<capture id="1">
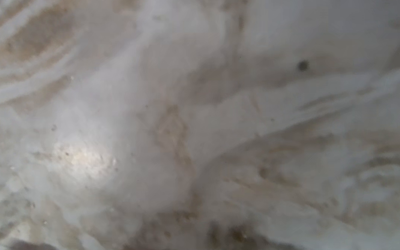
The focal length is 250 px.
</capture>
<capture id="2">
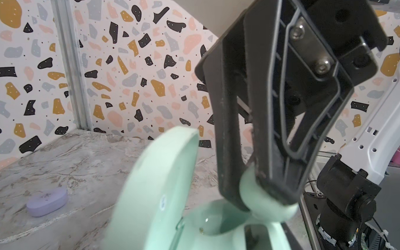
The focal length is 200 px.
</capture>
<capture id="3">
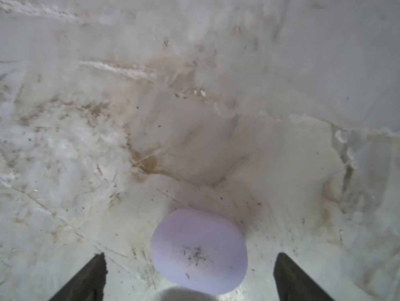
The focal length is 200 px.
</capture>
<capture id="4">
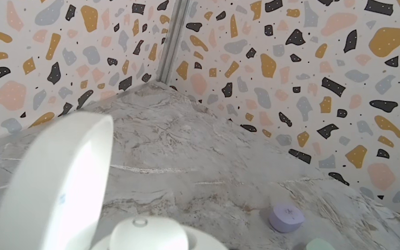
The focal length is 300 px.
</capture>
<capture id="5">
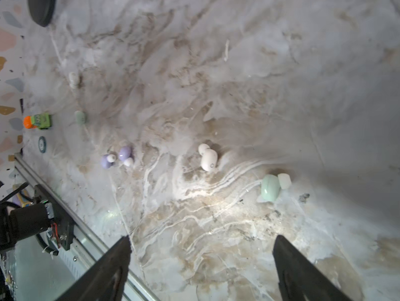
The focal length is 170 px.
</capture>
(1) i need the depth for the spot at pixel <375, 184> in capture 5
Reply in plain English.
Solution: About 116 millimeters.
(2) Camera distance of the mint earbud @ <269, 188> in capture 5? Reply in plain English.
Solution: I'd say 138 millimeters.
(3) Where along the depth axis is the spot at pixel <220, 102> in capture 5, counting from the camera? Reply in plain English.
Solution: Roughly 173 millimeters from the viewpoint.
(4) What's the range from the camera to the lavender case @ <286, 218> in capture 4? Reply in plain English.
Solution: About 544 millimeters.
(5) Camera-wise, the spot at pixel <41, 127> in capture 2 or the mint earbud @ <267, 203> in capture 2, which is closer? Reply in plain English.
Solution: The mint earbud @ <267, 203> in capture 2 is nearer the lens.
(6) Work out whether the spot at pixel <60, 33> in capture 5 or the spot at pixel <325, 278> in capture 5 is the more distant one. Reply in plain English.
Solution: It would be the spot at pixel <60, 33> in capture 5.
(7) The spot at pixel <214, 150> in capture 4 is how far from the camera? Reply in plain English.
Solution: Estimated at 686 millimeters.
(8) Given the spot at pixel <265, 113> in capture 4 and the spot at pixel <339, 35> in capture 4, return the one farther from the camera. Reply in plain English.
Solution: My answer is the spot at pixel <265, 113> in capture 4.
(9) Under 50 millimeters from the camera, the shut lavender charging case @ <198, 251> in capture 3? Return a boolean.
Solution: false
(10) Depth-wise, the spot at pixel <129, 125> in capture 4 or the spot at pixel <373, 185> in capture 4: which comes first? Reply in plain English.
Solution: I'd say the spot at pixel <129, 125> in capture 4.
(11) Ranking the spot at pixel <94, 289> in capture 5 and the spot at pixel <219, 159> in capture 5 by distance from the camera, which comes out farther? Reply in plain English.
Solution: Farther: the spot at pixel <219, 159> in capture 5
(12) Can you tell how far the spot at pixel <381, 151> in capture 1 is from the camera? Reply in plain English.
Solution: About 86 millimeters from the camera.
